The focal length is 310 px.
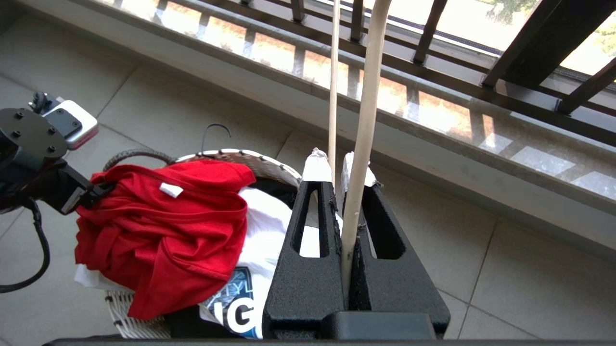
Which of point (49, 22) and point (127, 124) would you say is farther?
point (49, 22)

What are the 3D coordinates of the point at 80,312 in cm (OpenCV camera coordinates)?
(-57.7, 35.5, 78.1)

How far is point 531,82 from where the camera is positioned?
0.53 meters

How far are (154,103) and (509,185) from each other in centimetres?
97.9

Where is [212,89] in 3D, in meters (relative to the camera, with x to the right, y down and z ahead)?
(-0.292, -0.246, 0.942)

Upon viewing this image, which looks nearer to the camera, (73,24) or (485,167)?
(485,167)

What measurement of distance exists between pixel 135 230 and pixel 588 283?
91.5 centimetres

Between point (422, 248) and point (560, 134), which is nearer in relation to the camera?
point (560, 134)

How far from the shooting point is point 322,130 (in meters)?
0.84

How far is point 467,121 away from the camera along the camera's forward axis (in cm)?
56.7

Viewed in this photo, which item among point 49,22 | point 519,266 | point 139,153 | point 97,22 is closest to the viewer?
point 139,153

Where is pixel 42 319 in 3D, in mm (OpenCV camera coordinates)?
(-675, 374, 787)

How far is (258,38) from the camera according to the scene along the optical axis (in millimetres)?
677

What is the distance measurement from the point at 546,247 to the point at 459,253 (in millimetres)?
197

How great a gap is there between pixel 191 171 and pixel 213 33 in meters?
0.39

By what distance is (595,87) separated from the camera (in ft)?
1.46

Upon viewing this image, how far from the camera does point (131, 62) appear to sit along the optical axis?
1.03 metres

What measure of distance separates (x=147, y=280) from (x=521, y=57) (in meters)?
0.65

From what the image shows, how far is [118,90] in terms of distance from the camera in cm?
100.6

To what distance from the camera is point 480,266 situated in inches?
29.05

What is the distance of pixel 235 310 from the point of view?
429 millimetres

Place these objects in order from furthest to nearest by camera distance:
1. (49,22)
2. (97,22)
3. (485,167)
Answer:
(49,22)
(97,22)
(485,167)

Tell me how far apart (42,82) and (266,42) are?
35.06 inches
